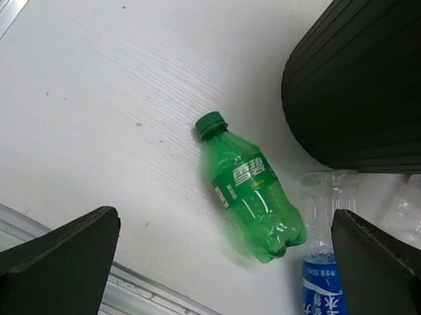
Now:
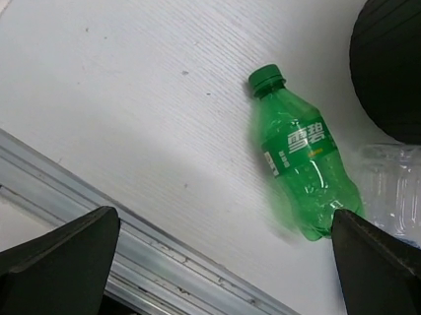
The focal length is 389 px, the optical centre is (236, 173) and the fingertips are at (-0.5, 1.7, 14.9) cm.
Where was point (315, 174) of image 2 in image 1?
[260, 202]
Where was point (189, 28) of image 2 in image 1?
[140, 85]
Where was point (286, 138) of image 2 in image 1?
[231, 173]
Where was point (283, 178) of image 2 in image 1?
[233, 209]
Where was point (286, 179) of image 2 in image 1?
[235, 209]
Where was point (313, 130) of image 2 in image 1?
[254, 164]
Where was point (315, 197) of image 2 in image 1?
[262, 223]
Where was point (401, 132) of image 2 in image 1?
[333, 159]
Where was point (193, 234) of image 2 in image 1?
[158, 270]
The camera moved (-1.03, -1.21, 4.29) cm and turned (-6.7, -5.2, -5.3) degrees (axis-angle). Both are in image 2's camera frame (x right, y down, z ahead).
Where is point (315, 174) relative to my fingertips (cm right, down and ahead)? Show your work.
Same point in image 1: (260, 202)
Lens distortion: small
Corrected for the turn = (260, 202) rotated by (6.7, 5.2, 5.3) degrees = (295, 160)
Disparity in x = 295 - 315 = -20 px
Pixels from centre = 295 - 236 = 59 px
Depth = (focal length · move right - pixels from centre · move ahead) / disparity = (389 · (-1.03) - 59 · 4.29) / (-20) = (-400.67 - 253.11) / (-20) = -653.78 / (-20) = 32.7 cm
Right of the camera = (x - centre x) · depth / focal length = (315 - 236) · 32.7 / 389 = 6.6 cm
Down from the camera = (y - centre y) · depth / focal length = (174 - 173) · 32.7 / 389 = 0.1 cm
From the fingertips = (right, down, depth) - fingertips = (6.6, 0.1, 32.7) - (-0.5, 1.7, 14.9) = (7.1, -1.6, 17.8) cm
Is that point where the fingertips would close? no
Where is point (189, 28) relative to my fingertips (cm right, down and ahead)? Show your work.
Same point in image 1: (140, 85)
Lens distortion: small
Corrected for the turn = (140, 85) rotated by (6.7, 5.2, 5.3) degrees = (185, 31)
Disparity in x = 185 - 189 = -4 px, too small to triangulate
Estimated depth ≈ 35.1 cm
Right of the camera = (x - centre x) · depth / focal length = (189 - 236) · 35.1 / 389 = -4.2 cm
Down from the camera = (y - centre y) · depth / focal length = (28 - 173) · 35.1 / 389 = -13.1 cm
From the fingertips = (right, down, depth) - fingertips = (-4.2, -13.1, 35.1) - (-0.5, 1.7, 14.9) = (-3.7, -14.8, 20.2) cm
Is that point where the fingertips would close? no
